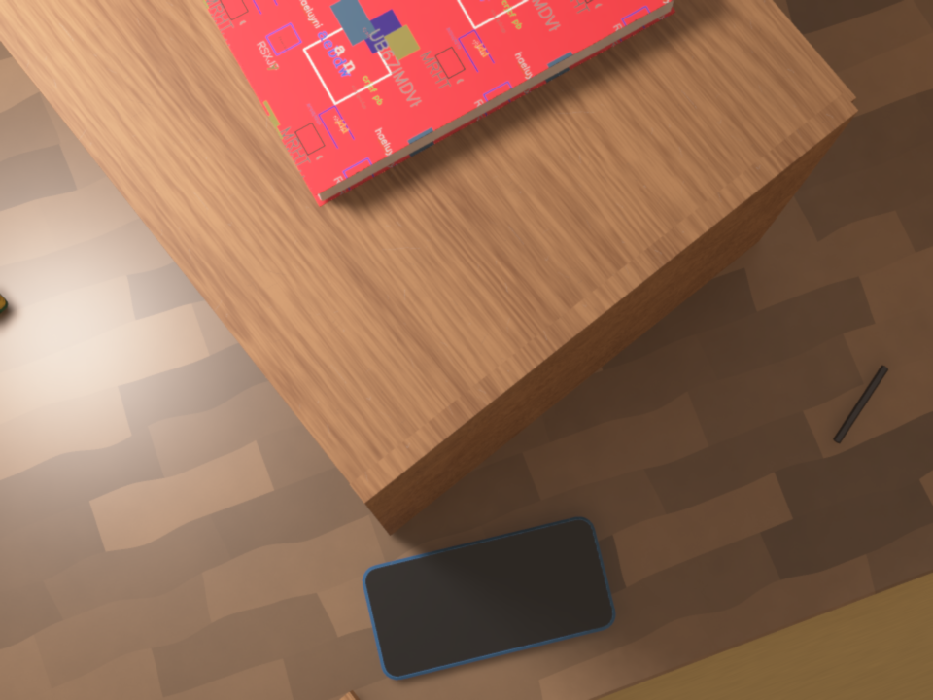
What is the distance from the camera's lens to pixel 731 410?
110.5 cm

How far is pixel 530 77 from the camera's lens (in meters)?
0.818

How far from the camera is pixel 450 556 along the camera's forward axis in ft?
3.552

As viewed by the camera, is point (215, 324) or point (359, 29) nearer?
point (359, 29)

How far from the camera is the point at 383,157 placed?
0.812 meters

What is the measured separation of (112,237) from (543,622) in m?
0.361

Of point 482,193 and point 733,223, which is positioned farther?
point 733,223

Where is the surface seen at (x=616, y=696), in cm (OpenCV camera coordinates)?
(14.8, 34.2, 175.7)

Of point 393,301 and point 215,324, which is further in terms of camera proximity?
point 215,324

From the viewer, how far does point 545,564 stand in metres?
1.082

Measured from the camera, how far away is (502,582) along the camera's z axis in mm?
1080

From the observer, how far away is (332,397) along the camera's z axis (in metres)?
0.818

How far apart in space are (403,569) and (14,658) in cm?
24.3

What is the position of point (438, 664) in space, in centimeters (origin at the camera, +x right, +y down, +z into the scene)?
(-1.7, 18.9, 107.3)

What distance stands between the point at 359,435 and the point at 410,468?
0.093ft

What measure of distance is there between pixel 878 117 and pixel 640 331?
21.5cm

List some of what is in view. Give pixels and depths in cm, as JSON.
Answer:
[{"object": "phone", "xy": [488, 598], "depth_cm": 107.9}]

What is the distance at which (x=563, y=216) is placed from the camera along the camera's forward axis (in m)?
0.832
